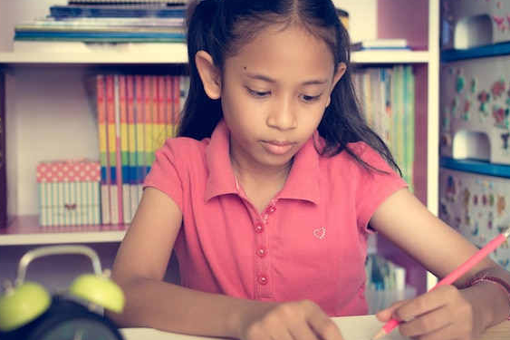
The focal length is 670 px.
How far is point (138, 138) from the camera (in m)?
1.61
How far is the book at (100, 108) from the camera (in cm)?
159.7
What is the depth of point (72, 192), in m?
1.59
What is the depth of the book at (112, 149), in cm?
160.0
